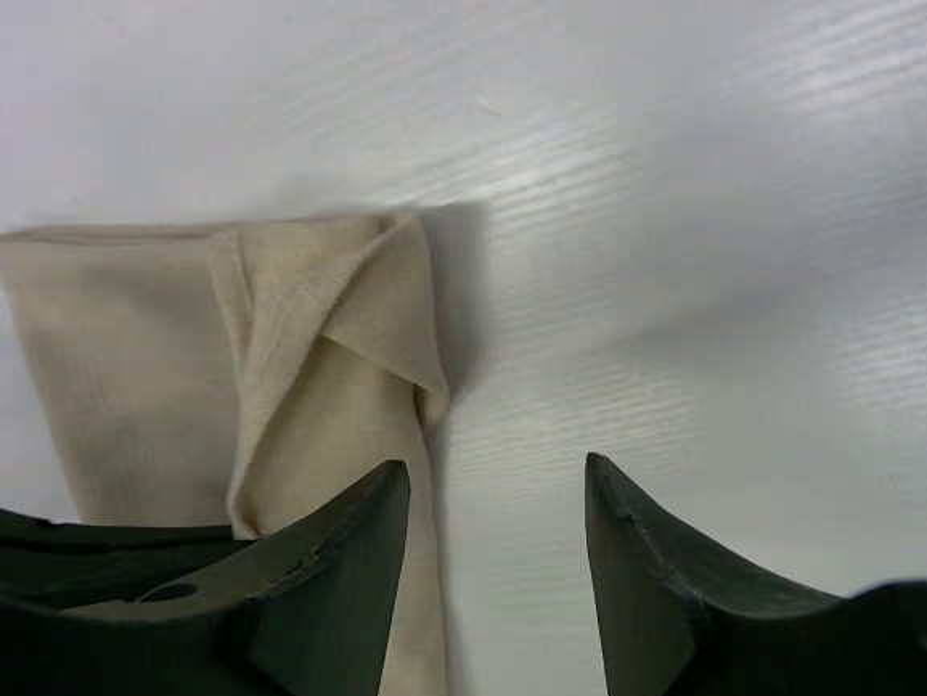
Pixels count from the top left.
Compared with the jaws, the plain beige-tan cloth napkin at (254, 341) is off to the left.
Measured along the approach axis, the fingertips are short of the plain beige-tan cloth napkin at (254, 341) by 6.2cm.
